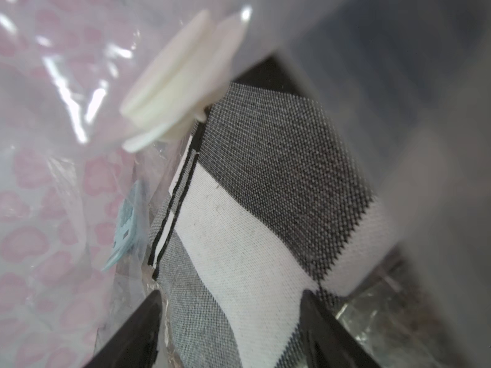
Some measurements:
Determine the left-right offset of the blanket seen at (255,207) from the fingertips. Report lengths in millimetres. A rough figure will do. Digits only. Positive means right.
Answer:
20
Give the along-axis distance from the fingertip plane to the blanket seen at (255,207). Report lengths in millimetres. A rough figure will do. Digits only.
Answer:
79
